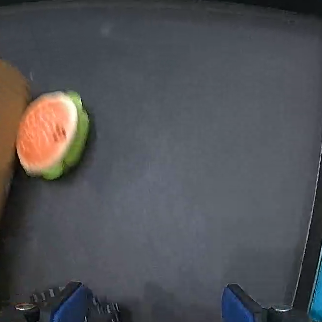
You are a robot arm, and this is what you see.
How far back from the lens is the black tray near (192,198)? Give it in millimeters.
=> About 243 mm.
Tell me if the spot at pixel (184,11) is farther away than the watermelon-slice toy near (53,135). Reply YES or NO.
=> YES.
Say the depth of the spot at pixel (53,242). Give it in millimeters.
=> About 252 mm.
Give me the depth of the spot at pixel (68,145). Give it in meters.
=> About 0.24 m.
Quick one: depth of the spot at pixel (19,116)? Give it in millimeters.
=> About 257 mm.
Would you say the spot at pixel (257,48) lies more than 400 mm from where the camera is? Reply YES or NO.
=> NO.
